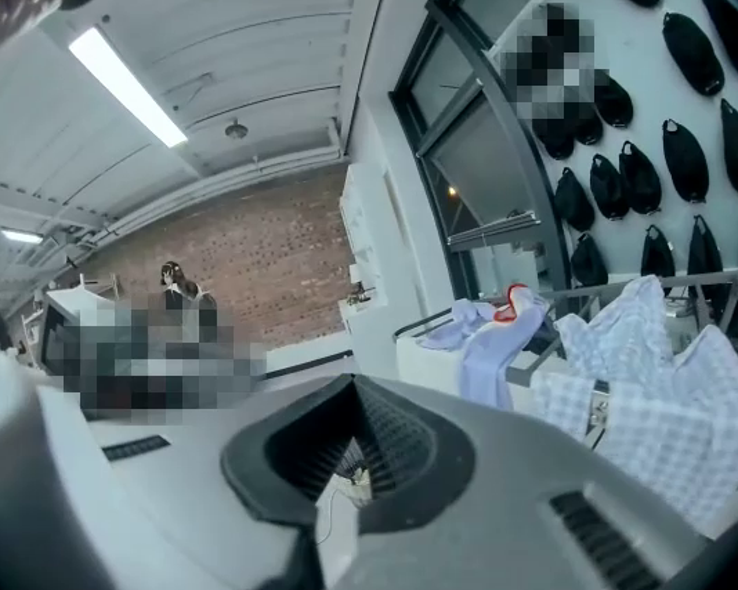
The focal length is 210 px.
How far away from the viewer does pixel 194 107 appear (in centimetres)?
103.4

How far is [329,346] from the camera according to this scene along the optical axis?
105.19 inches

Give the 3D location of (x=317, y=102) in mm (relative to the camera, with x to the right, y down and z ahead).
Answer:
(-520, -2021, 1628)

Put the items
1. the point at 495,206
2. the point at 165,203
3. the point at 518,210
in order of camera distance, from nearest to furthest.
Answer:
the point at 518,210, the point at 495,206, the point at 165,203

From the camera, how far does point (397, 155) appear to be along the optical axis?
4.986ft

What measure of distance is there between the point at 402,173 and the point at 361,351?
148.6 cm

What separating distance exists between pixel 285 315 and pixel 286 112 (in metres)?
2.40

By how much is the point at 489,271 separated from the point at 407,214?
0.87 metres

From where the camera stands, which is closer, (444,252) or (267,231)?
(444,252)

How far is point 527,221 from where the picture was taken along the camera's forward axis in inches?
35.17

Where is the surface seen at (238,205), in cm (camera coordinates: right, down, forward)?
(-169.8, -114.8, 225.7)

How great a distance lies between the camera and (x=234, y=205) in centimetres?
224.3

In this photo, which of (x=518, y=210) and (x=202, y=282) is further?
(x=202, y=282)

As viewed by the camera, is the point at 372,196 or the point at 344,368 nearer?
the point at 372,196

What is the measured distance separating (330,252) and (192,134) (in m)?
2.11

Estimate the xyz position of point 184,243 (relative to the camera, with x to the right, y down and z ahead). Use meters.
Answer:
(-2.462, -0.631, 2.136)

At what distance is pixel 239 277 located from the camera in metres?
2.36

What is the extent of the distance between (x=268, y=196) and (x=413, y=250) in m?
2.02

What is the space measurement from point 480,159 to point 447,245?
701 millimetres

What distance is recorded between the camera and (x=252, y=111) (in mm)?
1419

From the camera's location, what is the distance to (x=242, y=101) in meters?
1.25

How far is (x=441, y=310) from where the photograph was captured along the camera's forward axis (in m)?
1.73

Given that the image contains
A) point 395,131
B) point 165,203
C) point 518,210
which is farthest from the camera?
point 165,203
